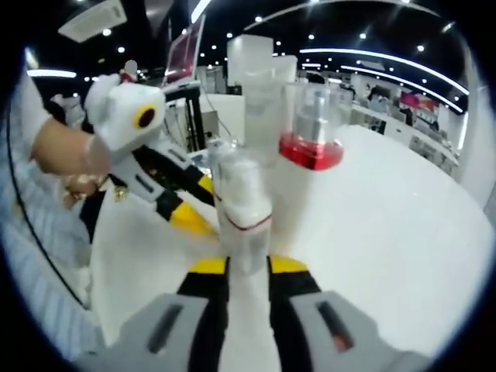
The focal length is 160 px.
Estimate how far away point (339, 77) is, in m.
3.836
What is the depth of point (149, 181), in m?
0.142
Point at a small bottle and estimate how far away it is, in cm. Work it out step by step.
Position in the image: (246, 203)
Edge pixels: (225, 214), (271, 214)
Apparent size = 271 - 225 = 46 px
Physical size: about 3.1 cm
Distance from the camera = focal length * physical size / apparent size = 160 * 3.1 / 46 = 10.8 cm
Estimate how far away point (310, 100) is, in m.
0.080
